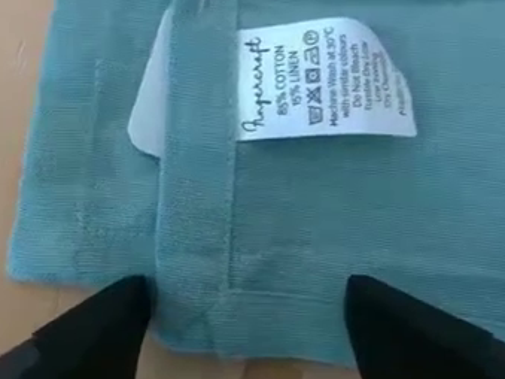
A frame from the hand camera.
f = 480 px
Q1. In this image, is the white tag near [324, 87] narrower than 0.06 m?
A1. yep

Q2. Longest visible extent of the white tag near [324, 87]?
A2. ~0.039 m

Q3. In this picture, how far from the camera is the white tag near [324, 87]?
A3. ~0.109 m

